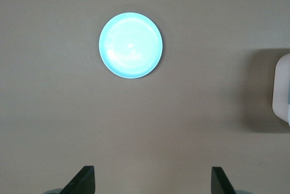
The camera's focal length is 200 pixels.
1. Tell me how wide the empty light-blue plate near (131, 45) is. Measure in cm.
~19 cm.
